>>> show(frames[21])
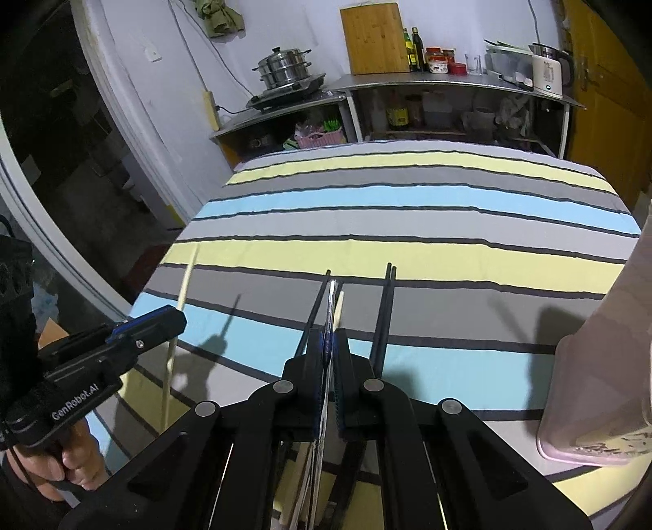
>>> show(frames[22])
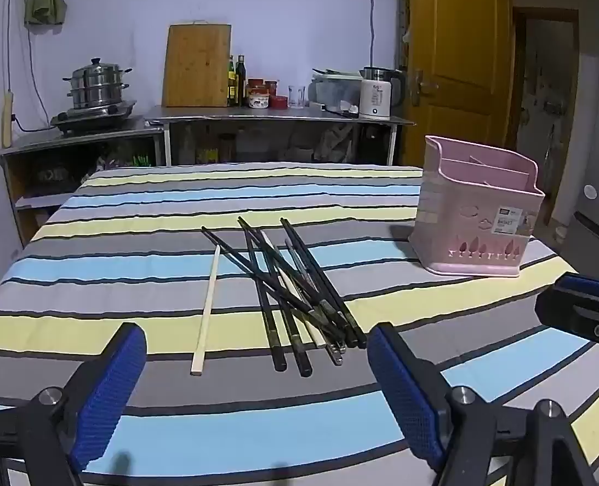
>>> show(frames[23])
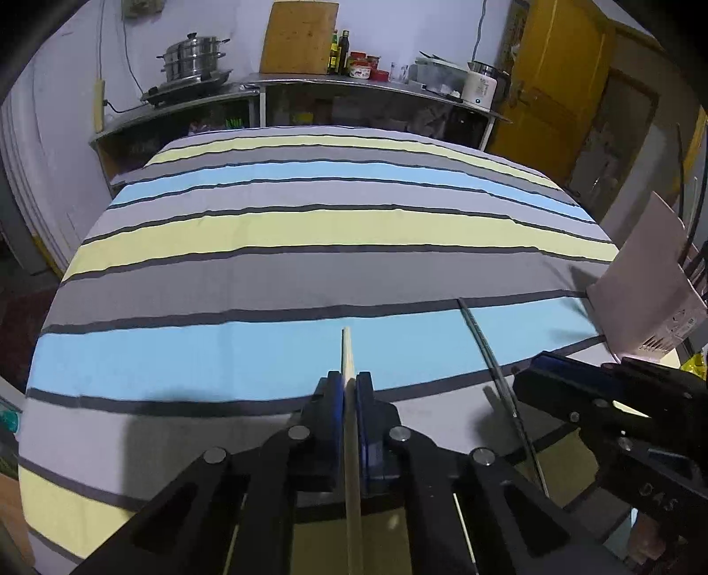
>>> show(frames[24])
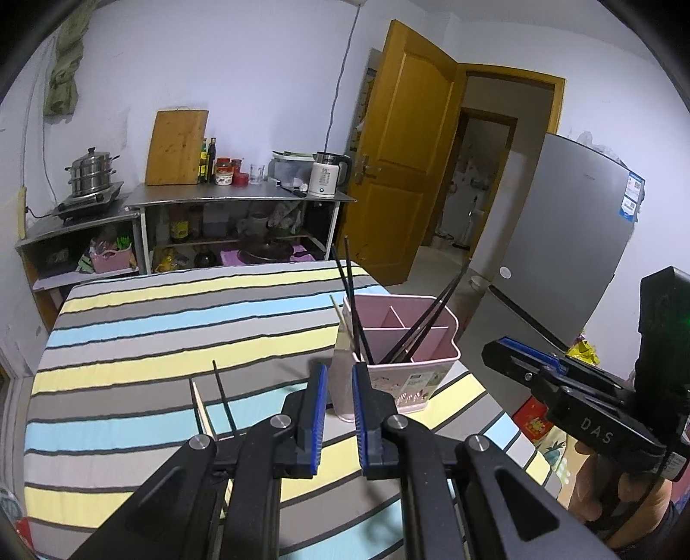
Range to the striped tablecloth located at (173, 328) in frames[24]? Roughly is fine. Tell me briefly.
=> Approximately 38cm.
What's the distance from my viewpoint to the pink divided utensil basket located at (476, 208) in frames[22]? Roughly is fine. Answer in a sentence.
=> It's roughly 33cm from the lens.
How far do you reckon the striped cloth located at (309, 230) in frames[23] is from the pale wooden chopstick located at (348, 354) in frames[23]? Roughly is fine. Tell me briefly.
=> Approximately 10cm.
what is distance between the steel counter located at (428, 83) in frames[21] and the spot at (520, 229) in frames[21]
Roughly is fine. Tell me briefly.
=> Somewhere around 86cm.
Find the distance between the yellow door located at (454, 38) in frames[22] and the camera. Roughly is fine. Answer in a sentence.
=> That's 140cm.
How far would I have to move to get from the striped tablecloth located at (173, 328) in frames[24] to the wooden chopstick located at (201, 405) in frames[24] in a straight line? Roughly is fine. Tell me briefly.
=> roughly 17cm
